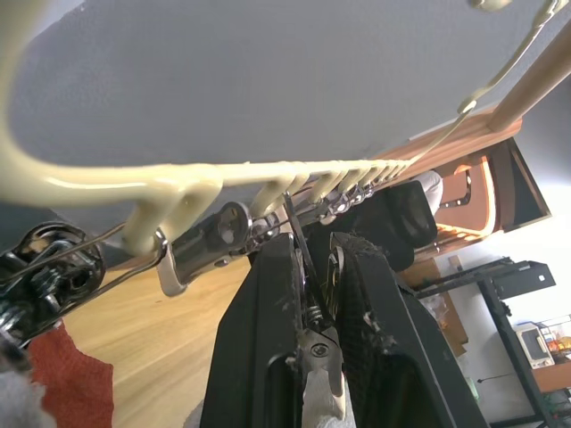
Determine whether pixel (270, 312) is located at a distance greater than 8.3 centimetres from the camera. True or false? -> false
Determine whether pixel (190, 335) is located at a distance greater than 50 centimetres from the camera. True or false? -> false
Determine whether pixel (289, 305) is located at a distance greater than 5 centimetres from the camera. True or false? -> true
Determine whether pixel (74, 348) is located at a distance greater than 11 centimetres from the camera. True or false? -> true
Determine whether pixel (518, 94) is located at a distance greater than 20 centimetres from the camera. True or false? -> true
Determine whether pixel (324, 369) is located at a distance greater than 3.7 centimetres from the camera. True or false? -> true
